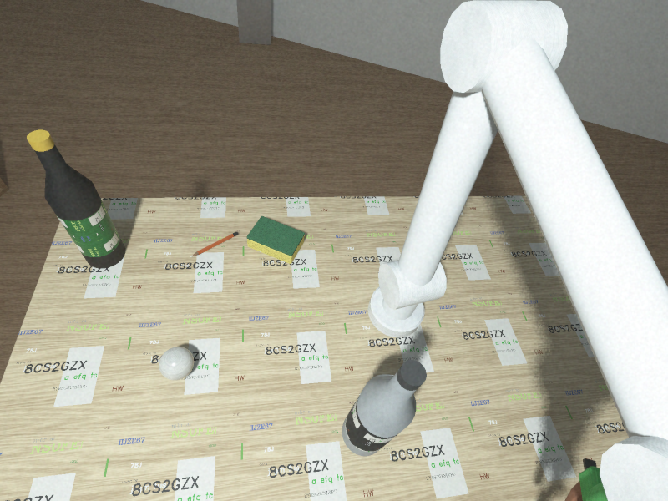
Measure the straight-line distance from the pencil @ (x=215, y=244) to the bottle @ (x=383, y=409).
21.2 inches
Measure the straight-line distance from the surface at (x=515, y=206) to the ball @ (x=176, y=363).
36.7 inches
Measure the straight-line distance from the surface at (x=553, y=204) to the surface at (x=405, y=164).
77.8 inches
